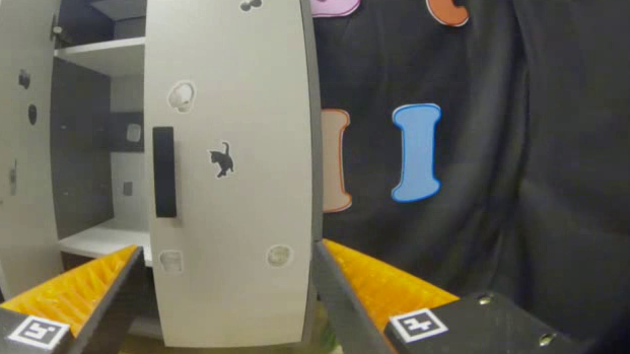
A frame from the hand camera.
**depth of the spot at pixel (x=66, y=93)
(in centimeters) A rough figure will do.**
Estimated at 49 cm.

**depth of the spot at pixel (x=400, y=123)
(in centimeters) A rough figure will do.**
Estimated at 89 cm.

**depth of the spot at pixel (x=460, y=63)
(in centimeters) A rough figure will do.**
Estimated at 88 cm.

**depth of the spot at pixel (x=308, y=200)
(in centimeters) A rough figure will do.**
Estimated at 50 cm.

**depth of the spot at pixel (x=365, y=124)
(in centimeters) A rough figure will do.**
Estimated at 87 cm.

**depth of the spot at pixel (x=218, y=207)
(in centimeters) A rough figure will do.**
Estimated at 48 cm.

